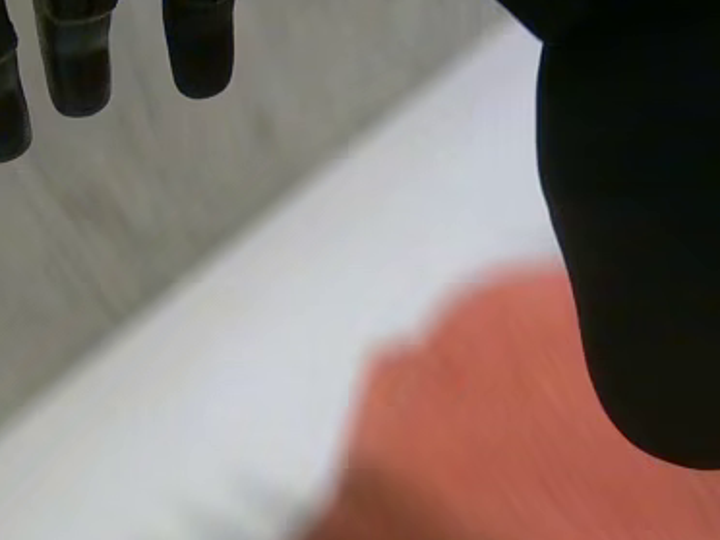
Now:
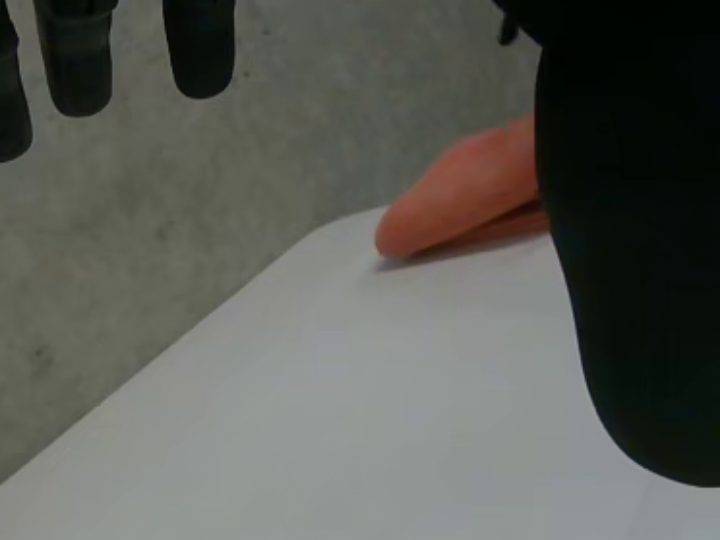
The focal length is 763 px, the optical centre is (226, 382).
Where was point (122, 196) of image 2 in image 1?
out of view
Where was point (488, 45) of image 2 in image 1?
out of view
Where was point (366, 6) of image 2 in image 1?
out of view
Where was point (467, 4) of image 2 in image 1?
out of view
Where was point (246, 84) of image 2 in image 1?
out of view
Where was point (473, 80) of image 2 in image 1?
out of view
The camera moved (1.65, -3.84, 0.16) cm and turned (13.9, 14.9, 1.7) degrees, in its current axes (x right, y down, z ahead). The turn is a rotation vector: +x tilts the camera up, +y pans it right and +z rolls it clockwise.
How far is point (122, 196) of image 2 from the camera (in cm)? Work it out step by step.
Match in image 1: out of view, so can't triangulate
Depth ≈ 80.1 cm
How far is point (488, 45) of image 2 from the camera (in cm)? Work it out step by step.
Match in image 1: out of view, so can't triangulate
Depth ≈ 131.6 cm
